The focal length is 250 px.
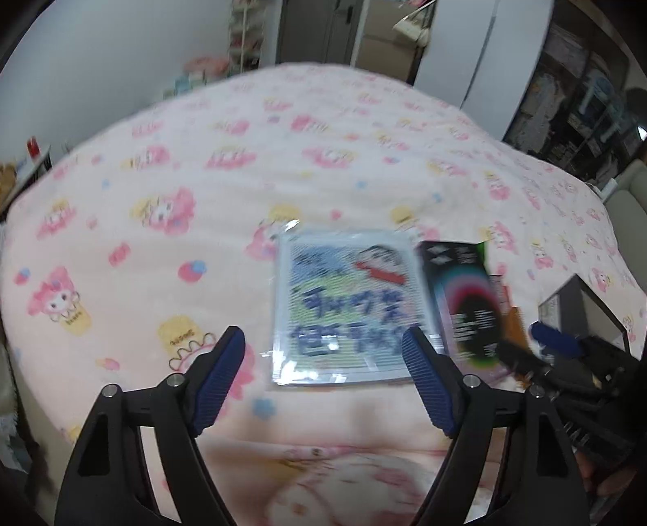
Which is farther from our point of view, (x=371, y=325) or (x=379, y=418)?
(x=371, y=325)

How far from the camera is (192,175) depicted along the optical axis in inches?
13.26

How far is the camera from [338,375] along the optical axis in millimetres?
221

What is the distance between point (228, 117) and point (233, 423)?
1.962 feet

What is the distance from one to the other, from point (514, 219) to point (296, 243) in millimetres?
513

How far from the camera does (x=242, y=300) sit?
0.24m

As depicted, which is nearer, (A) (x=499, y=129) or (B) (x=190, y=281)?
(B) (x=190, y=281)

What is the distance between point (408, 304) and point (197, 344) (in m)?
0.23

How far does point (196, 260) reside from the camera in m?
0.25

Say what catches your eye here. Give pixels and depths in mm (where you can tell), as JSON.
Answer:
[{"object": "rainbow ring", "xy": [465, 299]}, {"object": "clear sleeve", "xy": [347, 307]}, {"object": "dark open box", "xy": [584, 312]}, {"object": "bedspread", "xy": [241, 160], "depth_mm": 379}]

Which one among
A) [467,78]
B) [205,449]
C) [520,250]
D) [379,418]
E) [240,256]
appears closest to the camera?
[205,449]

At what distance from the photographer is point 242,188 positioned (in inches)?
13.27

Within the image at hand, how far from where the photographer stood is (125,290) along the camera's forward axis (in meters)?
0.20

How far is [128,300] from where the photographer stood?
20.1cm

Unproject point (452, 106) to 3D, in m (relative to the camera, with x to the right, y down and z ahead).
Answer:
(0.573, -0.692, 0.840)

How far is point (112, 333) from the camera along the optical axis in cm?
17.6

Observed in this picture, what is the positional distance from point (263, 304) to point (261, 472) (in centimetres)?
16.5

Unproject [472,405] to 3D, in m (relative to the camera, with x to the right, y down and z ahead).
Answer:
(0.048, 0.046, 0.061)
